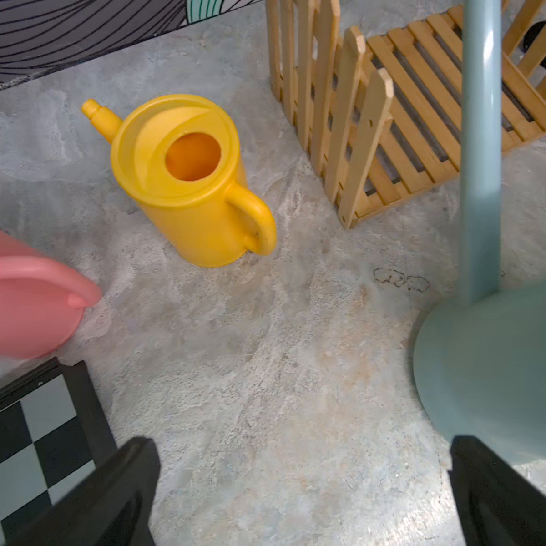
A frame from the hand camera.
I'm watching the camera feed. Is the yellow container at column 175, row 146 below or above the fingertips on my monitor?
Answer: above
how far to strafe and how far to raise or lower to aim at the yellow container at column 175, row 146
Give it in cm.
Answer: 9.6 left / 6.6 up
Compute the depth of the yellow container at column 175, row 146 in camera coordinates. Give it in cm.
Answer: 23.2
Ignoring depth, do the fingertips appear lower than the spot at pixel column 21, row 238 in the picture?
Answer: yes
